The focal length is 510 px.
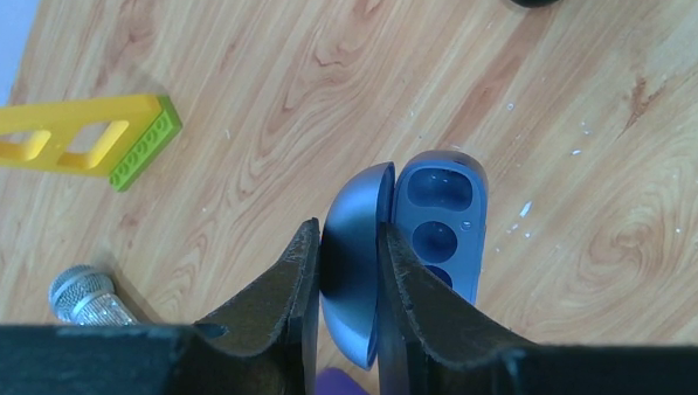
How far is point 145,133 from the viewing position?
407 millimetres

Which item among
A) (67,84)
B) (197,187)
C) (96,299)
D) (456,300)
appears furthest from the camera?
(67,84)

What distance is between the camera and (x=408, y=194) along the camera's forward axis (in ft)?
0.480

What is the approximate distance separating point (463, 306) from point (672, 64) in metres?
0.199

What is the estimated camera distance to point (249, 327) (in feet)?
0.248

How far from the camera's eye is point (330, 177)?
0.328 m

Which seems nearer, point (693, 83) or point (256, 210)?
point (693, 83)

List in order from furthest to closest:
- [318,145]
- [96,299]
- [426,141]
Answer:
1. [96,299]
2. [318,145]
3. [426,141]

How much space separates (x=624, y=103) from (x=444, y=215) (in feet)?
0.468

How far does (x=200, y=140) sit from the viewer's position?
1.283 feet

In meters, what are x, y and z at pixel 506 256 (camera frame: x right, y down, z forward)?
(0.084, 0.031, 0.270)

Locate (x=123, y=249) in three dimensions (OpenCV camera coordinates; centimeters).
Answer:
(-20.2, 4.6, 45.7)

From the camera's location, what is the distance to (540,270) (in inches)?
10.28

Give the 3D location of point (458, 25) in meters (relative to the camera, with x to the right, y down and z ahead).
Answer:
(0.060, -0.095, 0.272)

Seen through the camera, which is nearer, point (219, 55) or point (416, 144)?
point (416, 144)

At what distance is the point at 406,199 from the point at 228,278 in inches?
10.68

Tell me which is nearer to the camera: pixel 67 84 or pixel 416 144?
pixel 416 144

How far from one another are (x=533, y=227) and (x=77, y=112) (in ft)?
1.015

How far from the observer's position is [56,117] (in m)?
0.343

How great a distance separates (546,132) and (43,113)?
319mm

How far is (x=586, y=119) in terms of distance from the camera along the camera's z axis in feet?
0.796

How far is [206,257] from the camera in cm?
39.8

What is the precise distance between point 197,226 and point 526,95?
267 millimetres
